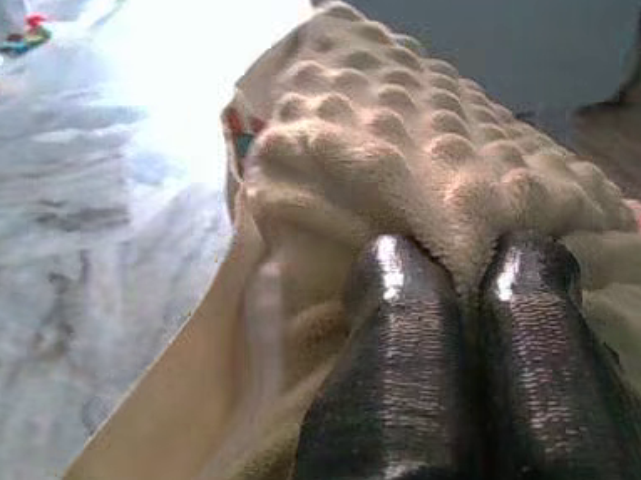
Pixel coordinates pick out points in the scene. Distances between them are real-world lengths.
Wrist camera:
The spot at pixel x=598, y=255 from the spot at pixel x=628, y=268, distance? A rough figure will do.
Around 8 mm.
Estimate how far from the lens the spot at pixel x=374, y=199 is. A rough figure will do.
Around 106 mm.
Note to self: check how much farther the spot at pixel x=102, y=214 is from the camera than the spot at pixel x=352, y=106. A rough figure will do.
Around 1200 mm.
Which of the spot at pixel x=598, y=255 and the spot at pixel x=179, y=203 is at the front, depth-wise?
The spot at pixel x=598, y=255.
how about the spot at pixel x=194, y=382, is it farther than 200 mm from the camera
No.
How much distance lies between the spot at pixel x=179, y=203 and the spot at pixel x=102, y=214, point to point? A rough figure will do.
Around 139 mm.
From the camera, how far is the spot at pixel x=628, y=268? A rough figure will do.
Around 117 mm.
